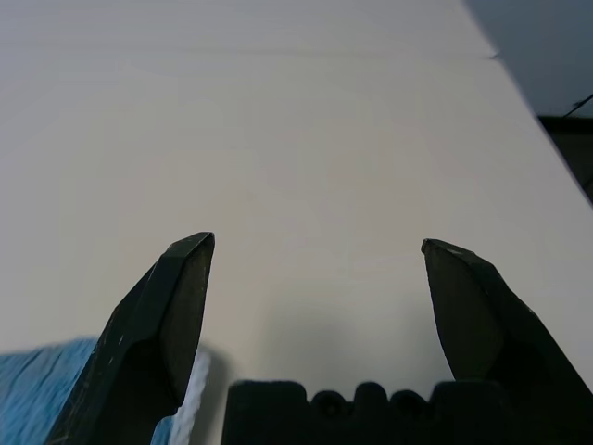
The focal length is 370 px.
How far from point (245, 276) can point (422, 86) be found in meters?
0.29

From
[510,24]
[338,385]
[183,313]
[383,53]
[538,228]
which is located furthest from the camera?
[510,24]

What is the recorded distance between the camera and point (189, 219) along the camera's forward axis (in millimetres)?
266

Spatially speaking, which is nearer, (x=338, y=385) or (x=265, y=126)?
(x=338, y=385)

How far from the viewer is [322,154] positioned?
31.5cm

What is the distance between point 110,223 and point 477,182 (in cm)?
28.7

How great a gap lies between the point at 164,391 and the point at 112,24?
52.8 cm

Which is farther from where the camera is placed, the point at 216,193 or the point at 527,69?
the point at 527,69

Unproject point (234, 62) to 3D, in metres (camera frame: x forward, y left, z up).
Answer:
(0.411, 0.063, 0.179)

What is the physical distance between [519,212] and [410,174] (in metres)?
0.09

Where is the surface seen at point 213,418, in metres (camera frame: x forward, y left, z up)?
(0.187, 0.040, -0.102)

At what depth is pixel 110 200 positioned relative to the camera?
27.5cm

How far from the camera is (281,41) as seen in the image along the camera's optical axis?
1.464ft

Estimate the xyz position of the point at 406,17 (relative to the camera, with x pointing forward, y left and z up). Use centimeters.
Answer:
(50.0, -15.9, 28.2)

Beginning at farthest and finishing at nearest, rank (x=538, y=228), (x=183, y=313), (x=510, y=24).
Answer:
(x=510, y=24) → (x=538, y=228) → (x=183, y=313)

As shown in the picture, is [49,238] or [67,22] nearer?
[49,238]

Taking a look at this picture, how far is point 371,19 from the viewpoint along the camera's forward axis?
49.1cm

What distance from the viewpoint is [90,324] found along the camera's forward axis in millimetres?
213

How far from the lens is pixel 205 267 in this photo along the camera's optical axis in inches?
4.50

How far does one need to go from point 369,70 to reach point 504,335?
0.38m

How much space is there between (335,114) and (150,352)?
315mm

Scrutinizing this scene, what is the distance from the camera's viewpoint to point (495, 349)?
3.32 inches

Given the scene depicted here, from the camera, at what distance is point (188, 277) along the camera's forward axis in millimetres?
97
